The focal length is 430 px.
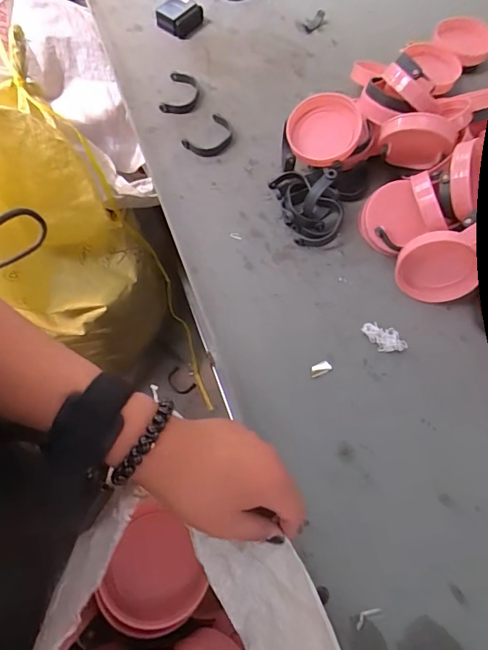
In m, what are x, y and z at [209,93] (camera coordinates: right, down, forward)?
(-0.056, -0.376, 0.704)

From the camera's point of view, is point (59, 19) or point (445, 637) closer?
point (445, 637)

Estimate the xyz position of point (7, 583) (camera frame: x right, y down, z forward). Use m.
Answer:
(-0.146, 0.159, 0.267)

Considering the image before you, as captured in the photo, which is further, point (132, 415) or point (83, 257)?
point (83, 257)

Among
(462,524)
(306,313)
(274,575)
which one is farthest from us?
(306,313)

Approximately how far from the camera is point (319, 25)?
0.733 m

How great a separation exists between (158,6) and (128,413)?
2.596ft

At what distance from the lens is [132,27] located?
29.80 inches

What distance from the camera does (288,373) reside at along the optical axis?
52.2 centimetres

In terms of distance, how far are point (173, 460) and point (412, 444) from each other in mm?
331

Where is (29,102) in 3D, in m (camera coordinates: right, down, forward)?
(-0.377, -0.391, 0.760)

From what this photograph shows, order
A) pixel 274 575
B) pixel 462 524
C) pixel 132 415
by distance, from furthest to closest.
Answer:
pixel 462 524, pixel 274 575, pixel 132 415

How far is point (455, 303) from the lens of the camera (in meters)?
0.556

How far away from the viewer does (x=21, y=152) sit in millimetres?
730

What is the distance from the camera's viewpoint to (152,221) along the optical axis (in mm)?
976

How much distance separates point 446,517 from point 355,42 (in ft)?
2.400

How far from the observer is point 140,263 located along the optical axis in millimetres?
981

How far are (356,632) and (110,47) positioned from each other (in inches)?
35.39

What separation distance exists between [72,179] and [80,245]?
0.558ft

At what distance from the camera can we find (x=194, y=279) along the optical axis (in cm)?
57.6

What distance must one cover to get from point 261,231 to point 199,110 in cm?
25.0

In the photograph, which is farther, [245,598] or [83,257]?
[83,257]

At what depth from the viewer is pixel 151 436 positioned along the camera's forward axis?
25.9 centimetres
